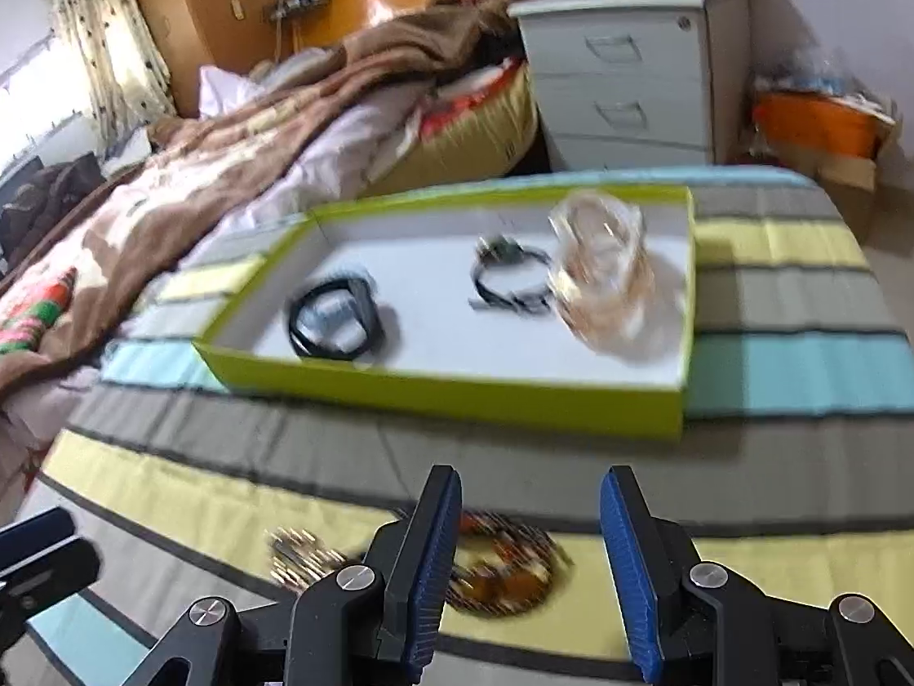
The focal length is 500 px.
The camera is 0.17 meters above the table.
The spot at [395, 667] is 0.10 meters above the table.
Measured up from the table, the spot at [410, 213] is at 0.02 meters.
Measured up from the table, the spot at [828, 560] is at 0.00 meters.
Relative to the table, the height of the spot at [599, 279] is 0.03 meters.
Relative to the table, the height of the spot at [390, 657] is 0.10 meters.
